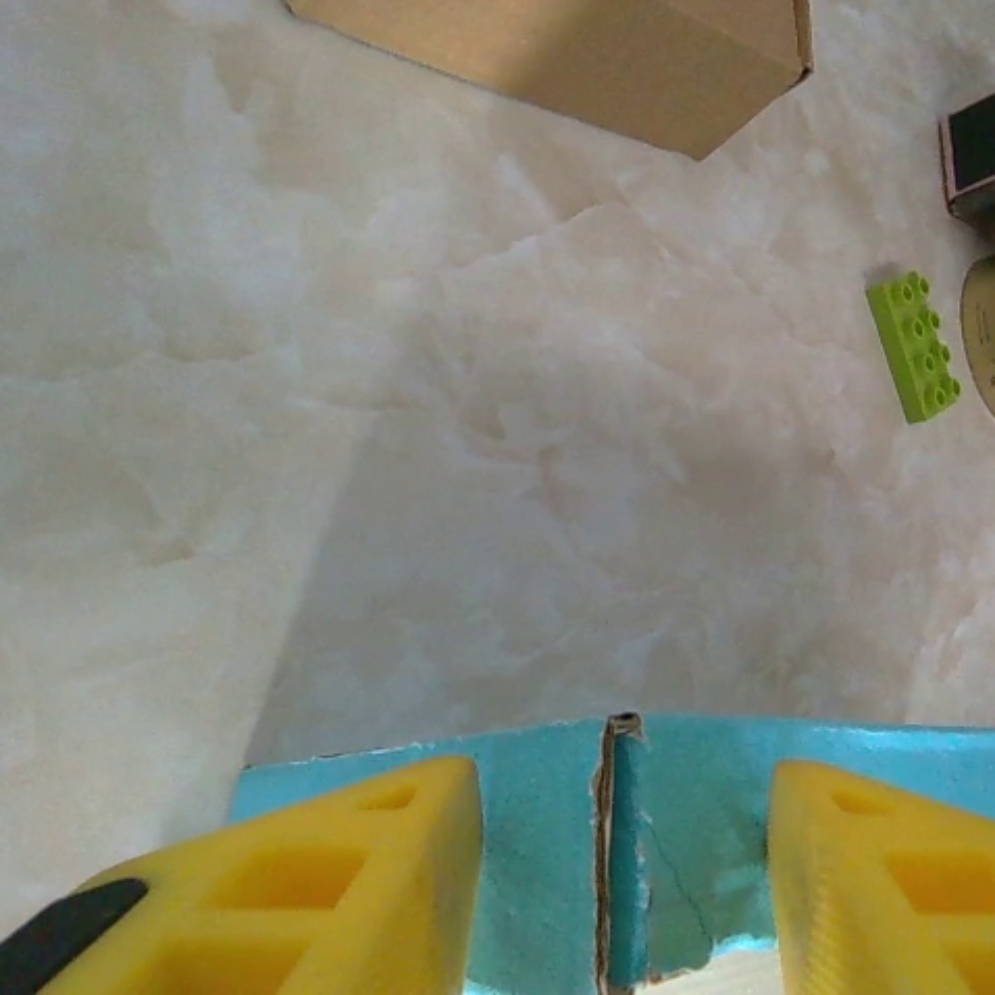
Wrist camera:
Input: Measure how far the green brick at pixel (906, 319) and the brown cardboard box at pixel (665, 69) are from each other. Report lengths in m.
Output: 0.166m
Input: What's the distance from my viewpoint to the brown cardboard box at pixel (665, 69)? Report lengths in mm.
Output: The camera is 247mm from the brown cardboard box at pixel (665, 69).
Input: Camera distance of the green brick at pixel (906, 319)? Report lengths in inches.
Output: Roughly 14.1in from the viewpoint.
